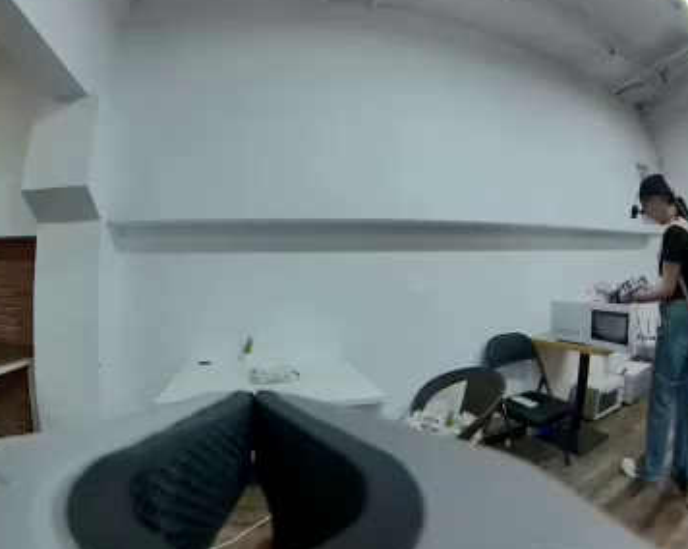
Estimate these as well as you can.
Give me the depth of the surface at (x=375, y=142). 160.7 centimetres.
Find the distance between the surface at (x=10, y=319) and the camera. 106.7 centimetres.
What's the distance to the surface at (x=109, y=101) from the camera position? 105.7 centimetres.
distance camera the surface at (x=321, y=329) 162.1 centimetres.
